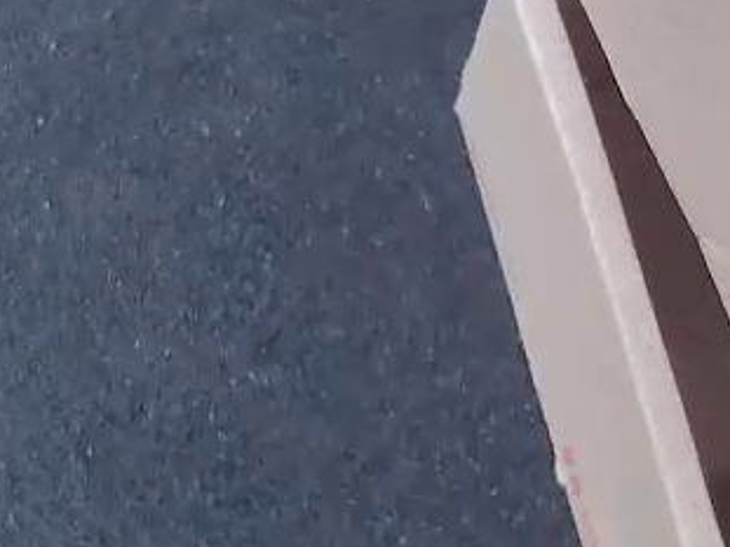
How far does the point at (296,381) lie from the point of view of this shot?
0.259m

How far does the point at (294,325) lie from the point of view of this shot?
0.260m

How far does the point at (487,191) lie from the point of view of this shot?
0.255m

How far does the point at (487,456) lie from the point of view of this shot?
0.259m

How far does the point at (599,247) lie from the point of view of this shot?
0.178m

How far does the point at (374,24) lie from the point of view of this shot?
0.268m

